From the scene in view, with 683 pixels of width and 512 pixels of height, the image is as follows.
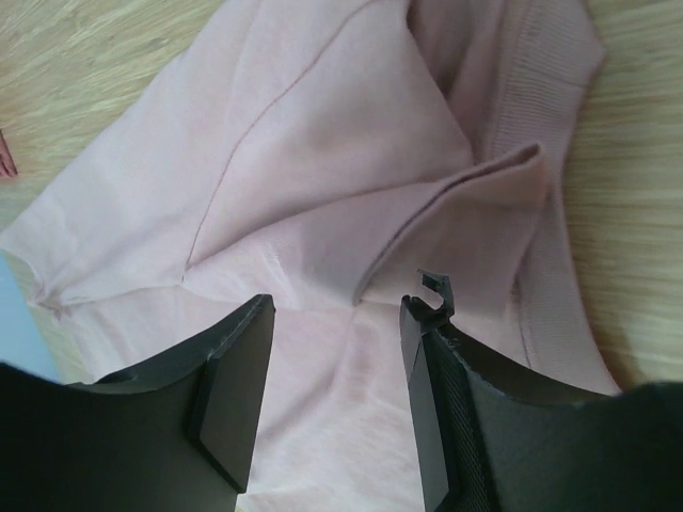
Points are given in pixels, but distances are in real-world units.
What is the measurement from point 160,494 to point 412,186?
114 millimetres

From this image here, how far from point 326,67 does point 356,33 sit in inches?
0.70

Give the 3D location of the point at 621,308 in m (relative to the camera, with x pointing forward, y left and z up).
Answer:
(0.133, -0.090, -0.017)

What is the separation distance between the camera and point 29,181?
1.433 feet

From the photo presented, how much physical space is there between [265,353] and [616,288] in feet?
0.38

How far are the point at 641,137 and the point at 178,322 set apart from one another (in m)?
0.32

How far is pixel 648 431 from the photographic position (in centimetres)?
3.5

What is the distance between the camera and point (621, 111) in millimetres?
115

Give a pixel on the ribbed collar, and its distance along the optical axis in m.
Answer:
(534,118), 0.129 m

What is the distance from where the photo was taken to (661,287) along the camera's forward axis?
0.12 metres

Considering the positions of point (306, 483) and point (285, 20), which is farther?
point (306, 483)

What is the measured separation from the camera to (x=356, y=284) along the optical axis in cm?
15.5

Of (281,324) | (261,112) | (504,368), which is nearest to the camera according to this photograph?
(504,368)

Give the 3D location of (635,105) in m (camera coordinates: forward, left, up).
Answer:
(0.113, -0.080, 0.041)

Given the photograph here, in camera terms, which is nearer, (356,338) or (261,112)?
(261,112)

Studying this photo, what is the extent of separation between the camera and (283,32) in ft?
0.54

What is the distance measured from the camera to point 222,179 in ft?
0.71

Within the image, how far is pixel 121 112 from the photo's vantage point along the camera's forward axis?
0.907 ft
